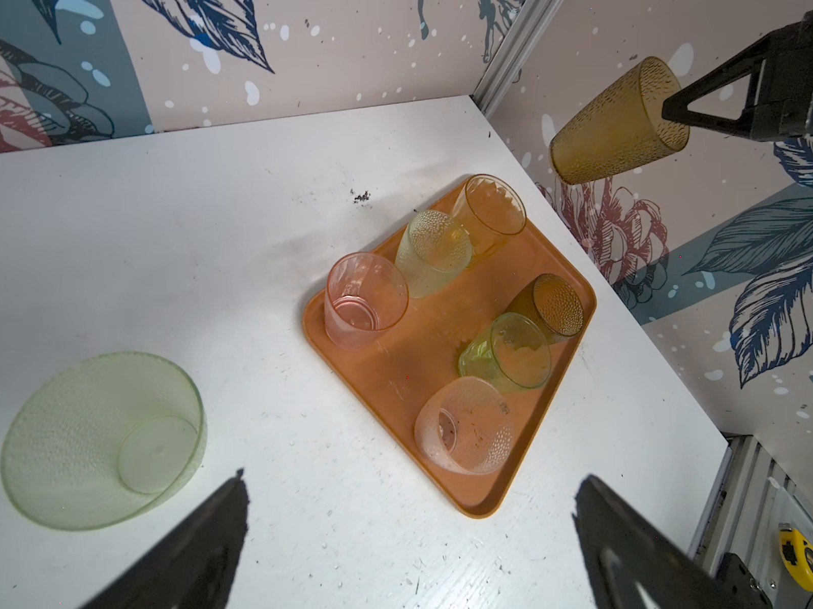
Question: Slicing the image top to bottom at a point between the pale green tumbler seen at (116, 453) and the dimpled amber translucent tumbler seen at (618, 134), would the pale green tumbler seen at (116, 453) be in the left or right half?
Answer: Left

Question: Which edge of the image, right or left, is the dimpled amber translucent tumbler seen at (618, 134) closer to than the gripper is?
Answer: Right

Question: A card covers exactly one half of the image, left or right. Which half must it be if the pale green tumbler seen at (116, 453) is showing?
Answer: Right

